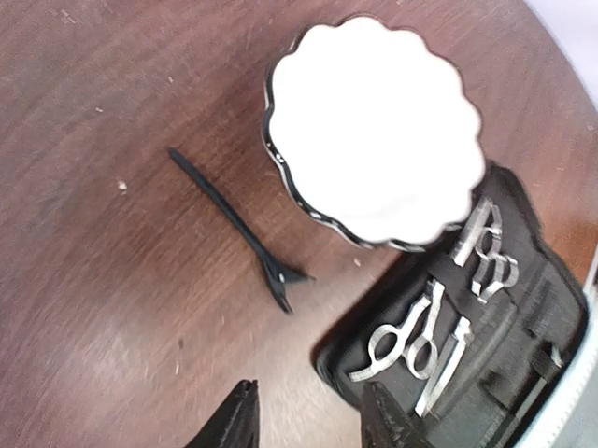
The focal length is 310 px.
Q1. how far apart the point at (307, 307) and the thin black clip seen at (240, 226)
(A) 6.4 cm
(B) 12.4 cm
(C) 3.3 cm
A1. (A) 6.4 cm

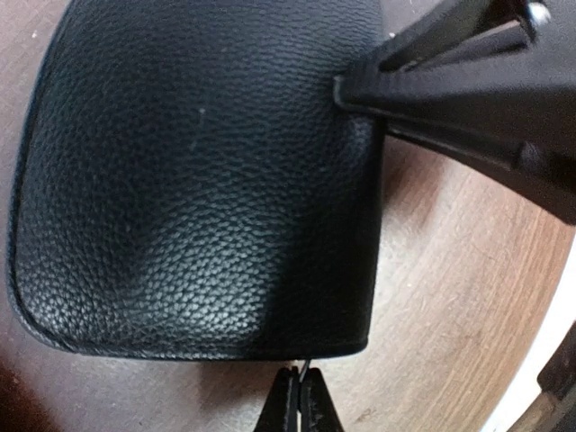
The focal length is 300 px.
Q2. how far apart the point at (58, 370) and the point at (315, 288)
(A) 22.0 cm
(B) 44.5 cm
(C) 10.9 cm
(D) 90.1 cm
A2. (C) 10.9 cm

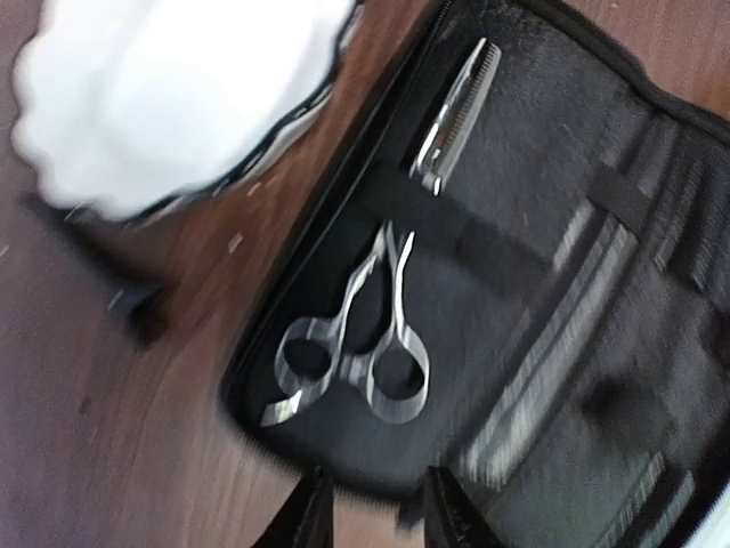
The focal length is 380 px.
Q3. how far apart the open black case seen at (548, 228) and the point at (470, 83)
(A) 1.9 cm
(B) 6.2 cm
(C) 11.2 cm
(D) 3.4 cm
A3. (B) 6.2 cm

